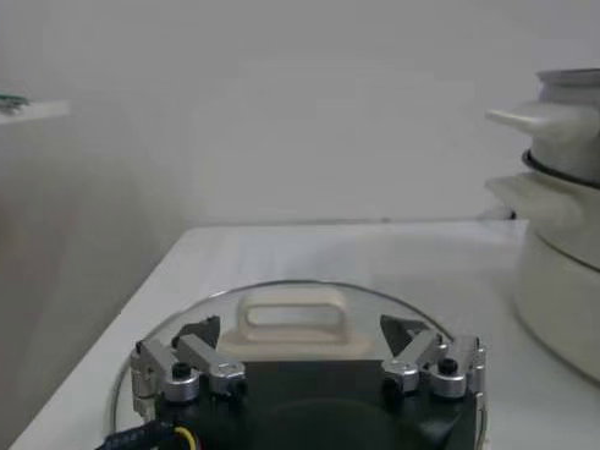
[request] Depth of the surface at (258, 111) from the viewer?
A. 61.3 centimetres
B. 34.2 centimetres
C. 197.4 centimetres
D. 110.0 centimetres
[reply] A. 61.3 centimetres
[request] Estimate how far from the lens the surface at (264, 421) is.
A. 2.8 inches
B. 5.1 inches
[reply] B. 5.1 inches
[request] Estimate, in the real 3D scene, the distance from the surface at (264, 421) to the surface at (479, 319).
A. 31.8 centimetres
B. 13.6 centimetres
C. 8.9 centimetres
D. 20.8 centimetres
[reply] A. 31.8 centimetres
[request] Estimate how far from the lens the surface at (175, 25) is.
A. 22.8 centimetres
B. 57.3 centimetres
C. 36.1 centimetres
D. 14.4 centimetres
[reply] B. 57.3 centimetres
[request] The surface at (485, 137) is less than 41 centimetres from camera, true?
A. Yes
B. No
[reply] B. No
